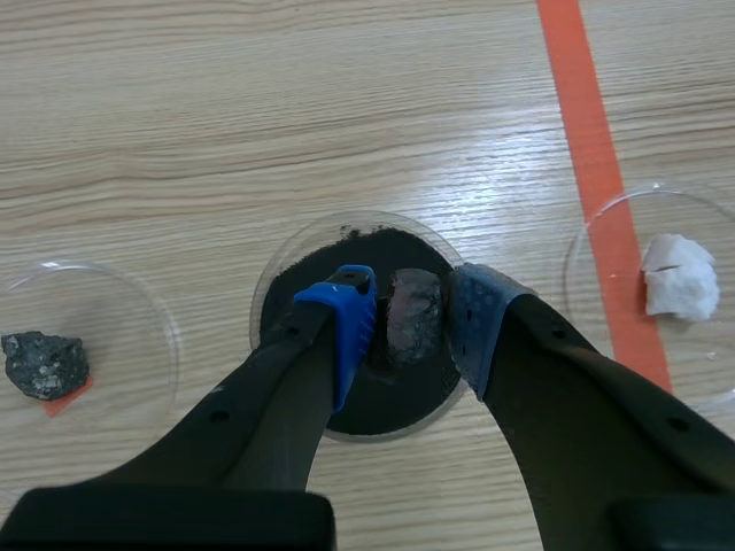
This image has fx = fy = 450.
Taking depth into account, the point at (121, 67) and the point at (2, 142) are 63 millimeters apart.
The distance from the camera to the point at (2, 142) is 202 millimeters.
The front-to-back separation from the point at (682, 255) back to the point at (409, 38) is 32 millimeters.
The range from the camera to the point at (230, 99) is 206 millimeters.
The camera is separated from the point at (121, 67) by 210 millimeters.
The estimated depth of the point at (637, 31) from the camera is 213 millimeters.
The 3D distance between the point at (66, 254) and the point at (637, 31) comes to 280 millimeters.
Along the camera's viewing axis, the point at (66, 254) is 191 millimeters out.
